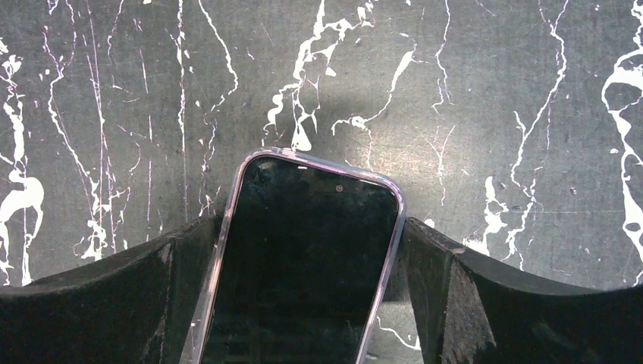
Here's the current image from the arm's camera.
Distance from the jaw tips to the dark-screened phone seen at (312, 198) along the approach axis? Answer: 0.7 centimeters
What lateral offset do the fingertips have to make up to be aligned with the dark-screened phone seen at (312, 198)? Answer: 0.4 centimeters right
